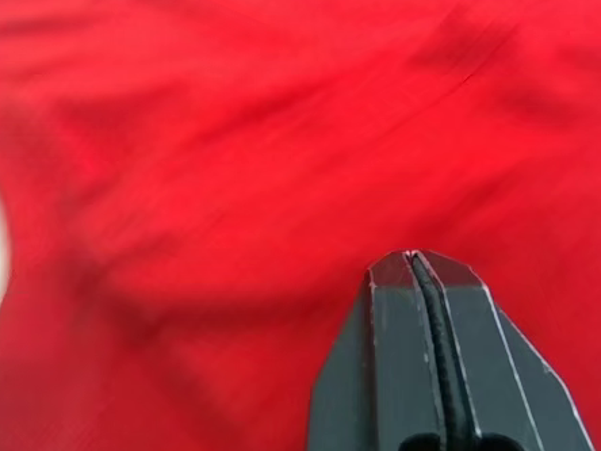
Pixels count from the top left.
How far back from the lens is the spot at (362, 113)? 5.6 in
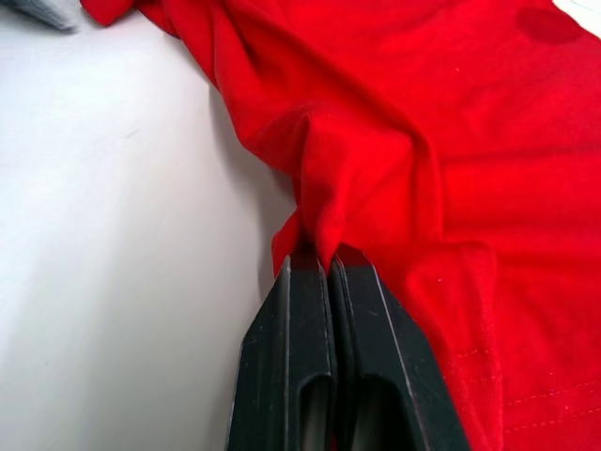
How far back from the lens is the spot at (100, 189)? 5.5 in
